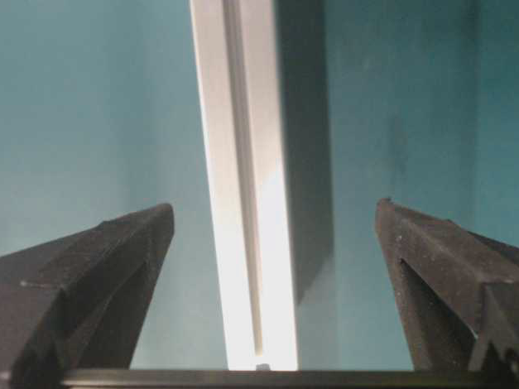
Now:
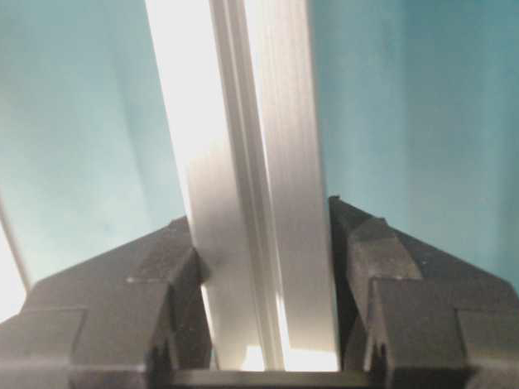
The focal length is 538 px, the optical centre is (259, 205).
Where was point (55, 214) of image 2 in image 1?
out of view
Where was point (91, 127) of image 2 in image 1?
out of view
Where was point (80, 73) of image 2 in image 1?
out of view
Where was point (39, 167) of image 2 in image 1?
out of view
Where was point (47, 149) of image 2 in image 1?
out of view
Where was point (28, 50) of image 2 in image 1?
out of view
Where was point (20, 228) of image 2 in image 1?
out of view
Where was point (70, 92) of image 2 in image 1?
out of view
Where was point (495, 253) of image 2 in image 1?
out of view
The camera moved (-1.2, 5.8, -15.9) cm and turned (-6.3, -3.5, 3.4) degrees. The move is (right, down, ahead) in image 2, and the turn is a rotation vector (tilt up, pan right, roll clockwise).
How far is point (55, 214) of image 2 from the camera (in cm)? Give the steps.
Match in image 1: out of view, so can't triangulate
Depth by eye ≈ 45.0 cm
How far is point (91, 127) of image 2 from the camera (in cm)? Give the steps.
Match in image 1: out of view, so can't triangulate
Depth by eye ≈ 41.5 cm
